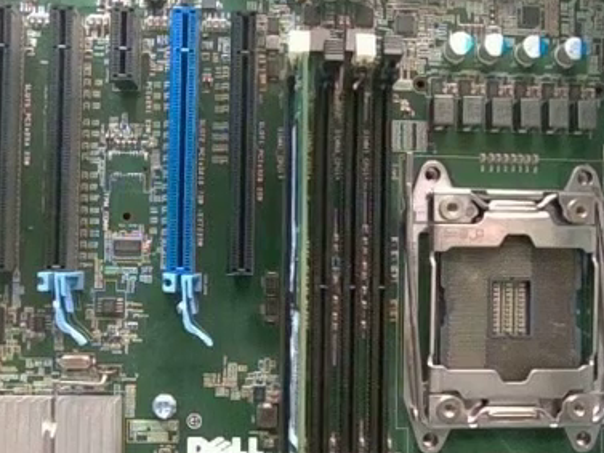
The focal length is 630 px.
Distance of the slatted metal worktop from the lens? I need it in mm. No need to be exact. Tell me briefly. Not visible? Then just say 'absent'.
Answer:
absent
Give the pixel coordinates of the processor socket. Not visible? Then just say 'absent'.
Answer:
(x=511, y=298)
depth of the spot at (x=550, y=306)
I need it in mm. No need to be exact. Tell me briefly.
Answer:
Somewhere near 230 mm.
